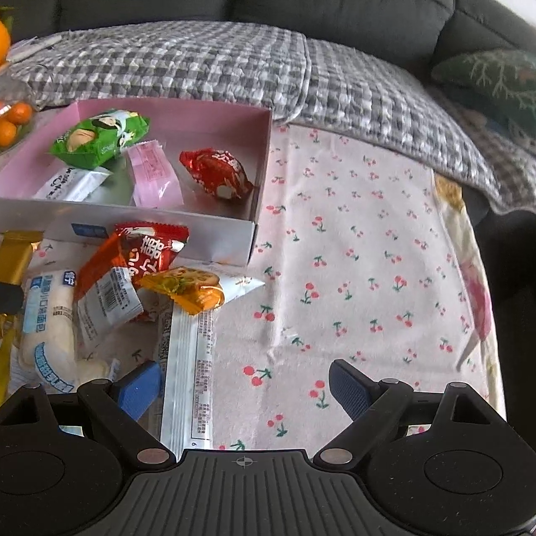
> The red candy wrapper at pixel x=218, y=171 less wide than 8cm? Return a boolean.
True
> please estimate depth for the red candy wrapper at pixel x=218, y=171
Approx. 25.1cm.
